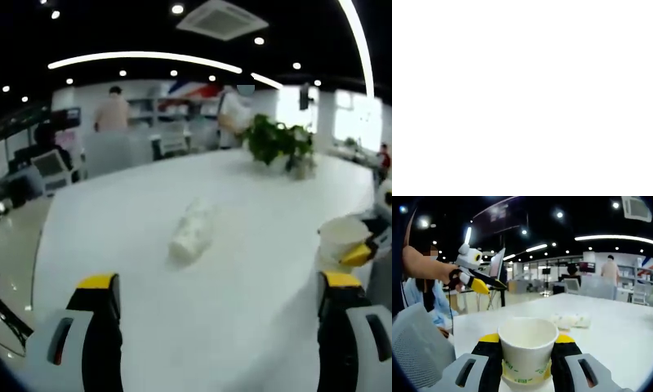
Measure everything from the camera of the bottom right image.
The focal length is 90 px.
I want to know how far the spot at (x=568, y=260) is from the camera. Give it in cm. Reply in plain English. About 510 centimetres from the camera.
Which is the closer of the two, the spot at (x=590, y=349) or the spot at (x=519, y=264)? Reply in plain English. The closer one is the spot at (x=590, y=349).
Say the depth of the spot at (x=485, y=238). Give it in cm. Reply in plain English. I'd estimate 63 centimetres.
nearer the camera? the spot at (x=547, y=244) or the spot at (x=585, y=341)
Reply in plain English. Looks like the spot at (x=585, y=341).
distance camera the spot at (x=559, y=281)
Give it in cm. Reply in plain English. Roughly 488 centimetres.
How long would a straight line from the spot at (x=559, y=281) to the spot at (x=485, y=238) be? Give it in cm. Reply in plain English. That's roughly 484 centimetres.
